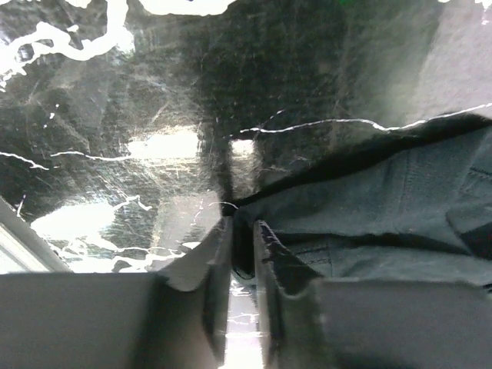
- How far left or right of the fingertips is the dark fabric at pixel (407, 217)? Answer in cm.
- It comes to 7.4 centimeters to the right.
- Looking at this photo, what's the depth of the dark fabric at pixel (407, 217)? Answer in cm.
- It's 13.3 centimeters away.
